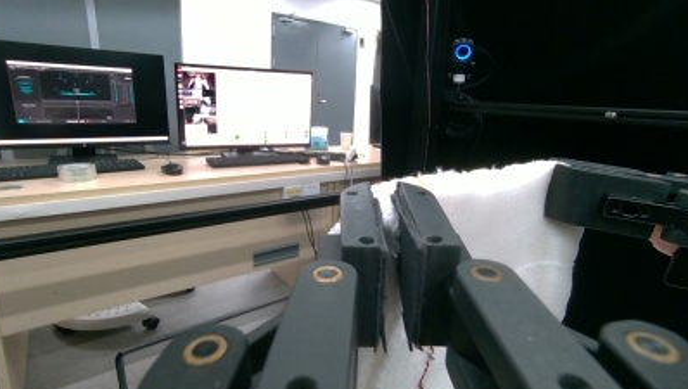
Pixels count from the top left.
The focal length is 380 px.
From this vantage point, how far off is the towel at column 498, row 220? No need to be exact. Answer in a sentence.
The distance between the lens and the towel at column 498, row 220 is 153 mm.

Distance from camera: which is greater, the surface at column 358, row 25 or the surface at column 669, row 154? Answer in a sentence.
Comparing how far the surface at column 358, row 25 and the surface at column 669, row 154 are from the camera, the farther is the surface at column 358, row 25.

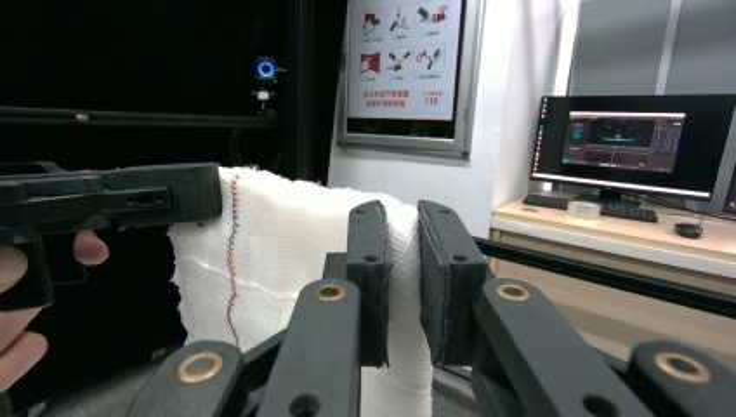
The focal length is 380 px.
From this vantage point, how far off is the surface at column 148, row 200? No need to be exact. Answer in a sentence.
The distance between the lens and the surface at column 148, row 200 is 155 mm.

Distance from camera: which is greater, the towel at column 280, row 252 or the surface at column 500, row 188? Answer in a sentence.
Comparing how far the towel at column 280, row 252 and the surface at column 500, row 188 are from the camera, the farther is the surface at column 500, row 188.

